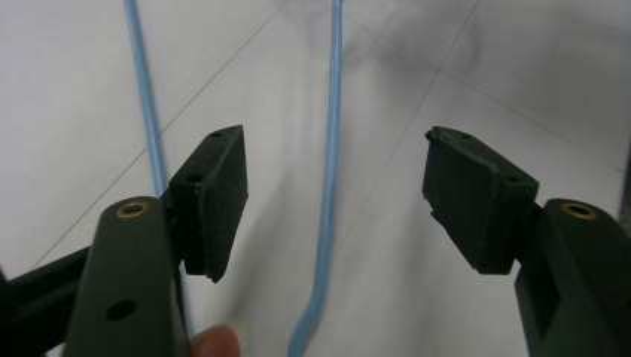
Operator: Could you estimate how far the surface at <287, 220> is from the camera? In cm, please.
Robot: 13.1 centimetres.
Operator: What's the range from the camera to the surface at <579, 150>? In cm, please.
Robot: 16.3 centimetres.
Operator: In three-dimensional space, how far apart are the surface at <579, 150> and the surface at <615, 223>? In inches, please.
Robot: 4.8 inches.
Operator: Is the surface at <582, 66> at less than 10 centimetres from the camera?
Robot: No.
